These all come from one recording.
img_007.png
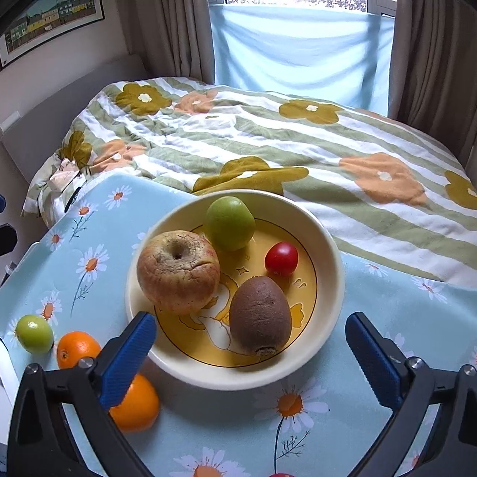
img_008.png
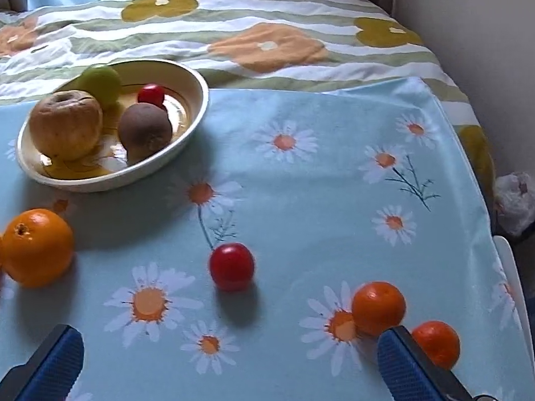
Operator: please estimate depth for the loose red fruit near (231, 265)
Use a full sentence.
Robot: The range from the camera to the loose red fruit near (231, 265) is 8.8in.
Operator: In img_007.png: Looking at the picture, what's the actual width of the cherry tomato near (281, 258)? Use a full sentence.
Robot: The breadth of the cherry tomato near (281, 258) is about 1.2in.
